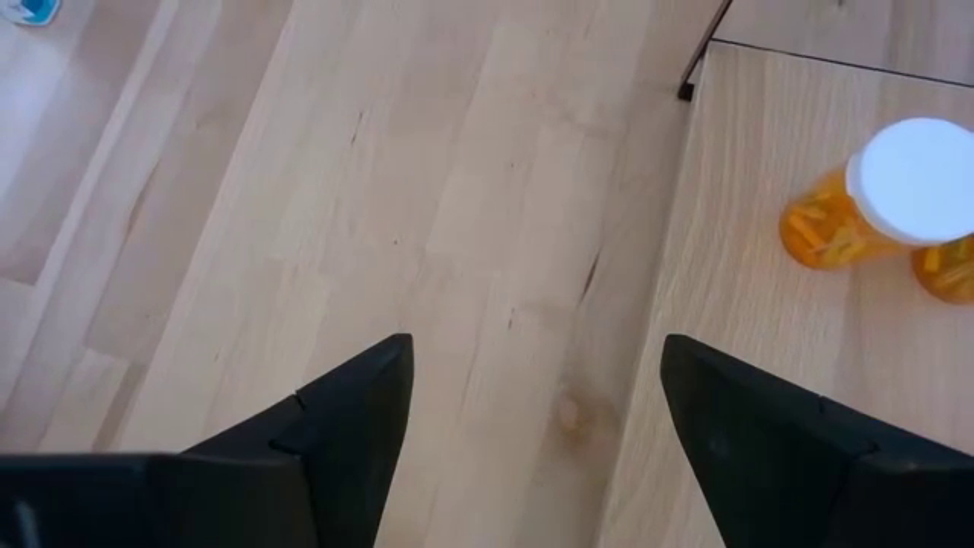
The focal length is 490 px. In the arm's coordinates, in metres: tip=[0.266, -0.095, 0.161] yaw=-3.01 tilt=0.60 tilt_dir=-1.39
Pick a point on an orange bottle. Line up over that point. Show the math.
Orange bottle: pixel (889, 197)
Going straight down, the gripper lands at: (520, 389)
Error right in the picture ≈ 0.127 m
Error up in the picture ≈ 0.062 m
Picture right, in the arm's axes = (cos(yaw), sin(yaw)) = (cos(-3.01), sin(-3.01)) = (-0.991, -0.131)
Picture up, in the arm's axes = (-sin(yaw), cos(yaw)) = (0.131, -0.991)
Move = error right × picture right + error up × picture up = 0.127 × (-0.991, -0.131) + 0.062 × (0.131, -0.991) = (-0.118, -0.078) m
Target = tip + move = (0.266, -0.095) + (-0.118, -0.078) = (0.148, -0.173) m
Distance to move = √((-0.118)² + (-0.078)²) = 0.141 m
Lined up before the move (within 0.02 m)? 0.141 ≥ 0.02, so no
